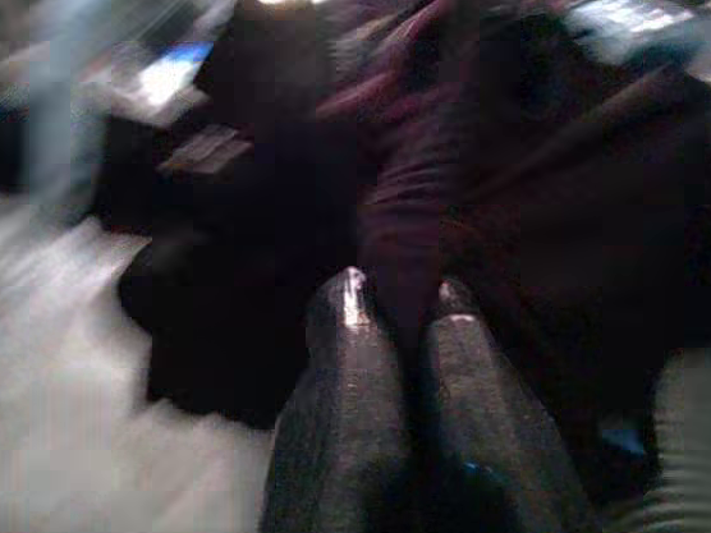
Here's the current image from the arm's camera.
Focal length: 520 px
Point (x=436, y=295) sits 7.5 centimetres from the camera.
The nearer to the camera, of point (x=464, y=436) and point (x=87, y=492), is point (x=464, y=436).
As the crow flies, point (x=464, y=436) to point (x=30, y=472) is 101.9 centimetres.
